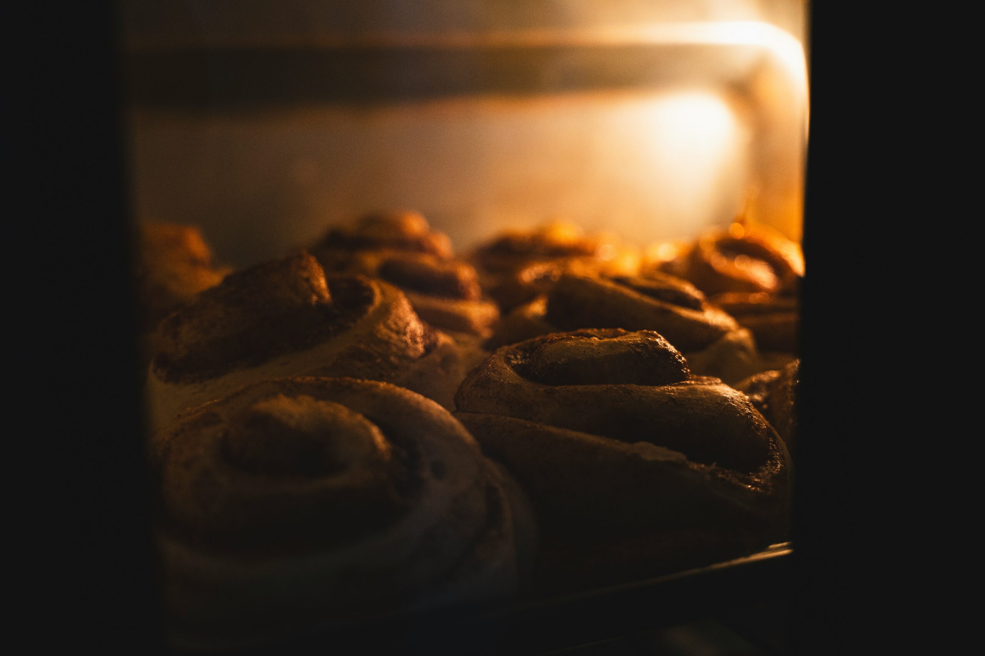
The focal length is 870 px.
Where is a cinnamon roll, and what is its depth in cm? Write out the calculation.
Position in the image: (327, 510)
Endpoints: (162, 516), (525, 505)
Span in pixels = √((525 − 162)² + (516 − 505)²) = 363 px
Actual span ≈ 9.0 cm
Depth = focal length × actual span ÷ span in pixels = 870 × 9.0 ÷ 363 = 21.6 cm
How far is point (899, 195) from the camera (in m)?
0.225
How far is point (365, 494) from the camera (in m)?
0.212
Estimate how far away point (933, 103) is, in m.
0.224
